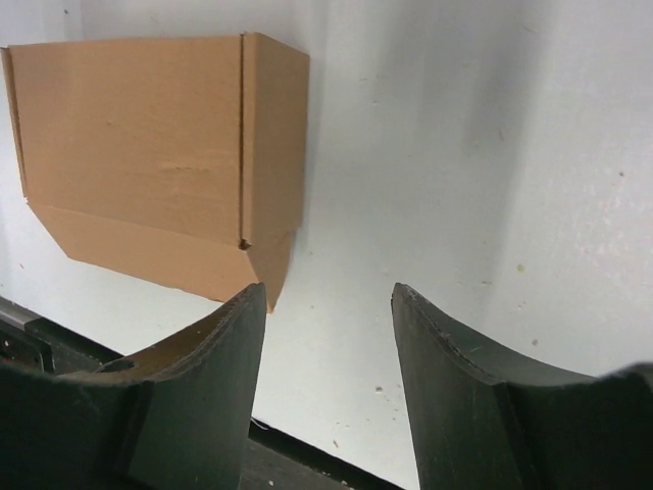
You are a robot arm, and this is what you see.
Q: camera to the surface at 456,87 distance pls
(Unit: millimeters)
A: 176 millimetres.
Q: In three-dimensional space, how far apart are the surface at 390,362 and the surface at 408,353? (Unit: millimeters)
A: 109 millimetres.
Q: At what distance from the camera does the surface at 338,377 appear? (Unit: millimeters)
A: 240 millimetres.
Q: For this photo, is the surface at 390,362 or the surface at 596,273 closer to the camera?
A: The surface at 596,273.
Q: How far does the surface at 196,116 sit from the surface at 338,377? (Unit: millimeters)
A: 163 millimetres.
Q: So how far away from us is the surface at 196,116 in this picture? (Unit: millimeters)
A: 183 millimetres.
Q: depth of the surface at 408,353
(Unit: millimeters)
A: 118 millimetres.
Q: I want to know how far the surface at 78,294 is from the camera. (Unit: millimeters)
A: 348 millimetres.
